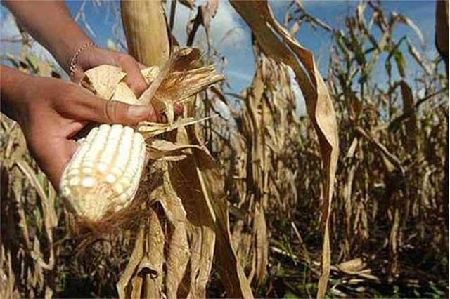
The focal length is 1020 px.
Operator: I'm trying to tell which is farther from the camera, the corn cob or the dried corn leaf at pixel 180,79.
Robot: the dried corn leaf
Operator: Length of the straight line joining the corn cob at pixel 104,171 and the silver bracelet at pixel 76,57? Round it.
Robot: 27 centimetres
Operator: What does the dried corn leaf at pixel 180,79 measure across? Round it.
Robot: 4 centimetres
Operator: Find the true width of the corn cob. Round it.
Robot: 6 centimetres
